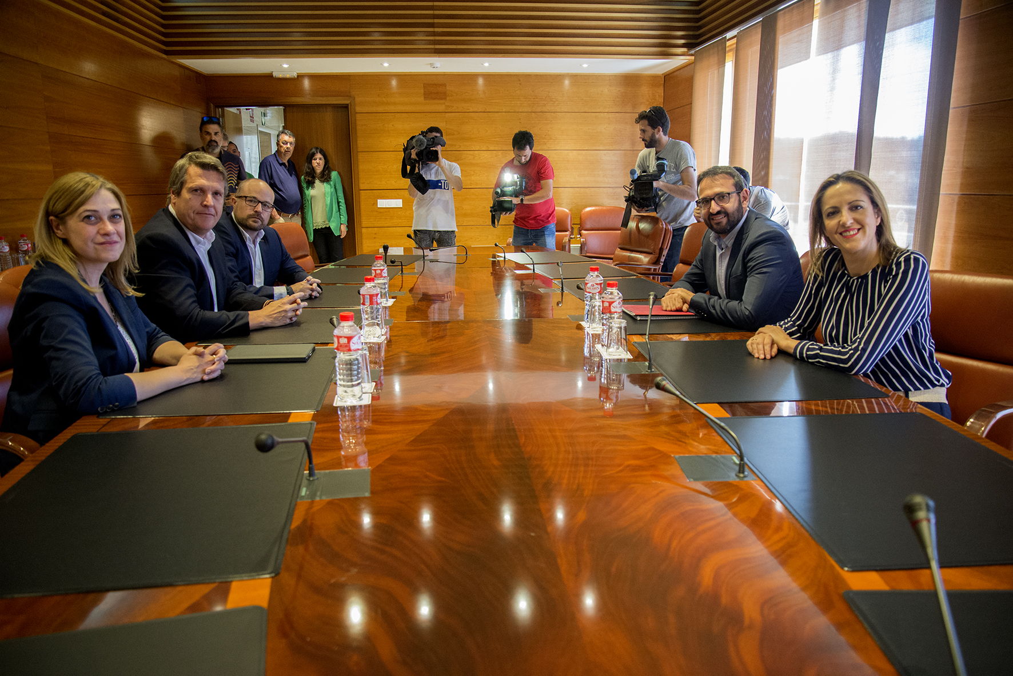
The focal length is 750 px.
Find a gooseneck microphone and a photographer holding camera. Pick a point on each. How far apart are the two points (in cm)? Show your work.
Gooseneck microphone: pixel (712, 420), depth ≈ 153.0 cm
Photographer holding camera: pixel (670, 178), depth ≈ 458.8 cm
Offset in the image plane ≈ 129.3 cm
Depth offset = 458.8 - 153.0 = 305.8 cm
Total distance = sqrt(offset in the image plane^2 + depth offset^2) = sqrt(129.3^2 + 305.8^2) = 332.0 cm
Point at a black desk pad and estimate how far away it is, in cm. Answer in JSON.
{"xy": [748, 372], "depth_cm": 194.9}
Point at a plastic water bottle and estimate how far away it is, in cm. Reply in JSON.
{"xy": [349, 358], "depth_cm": 195.8}
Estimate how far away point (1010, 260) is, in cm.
327.7
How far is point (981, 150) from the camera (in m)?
3.360
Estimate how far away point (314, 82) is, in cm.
681.7
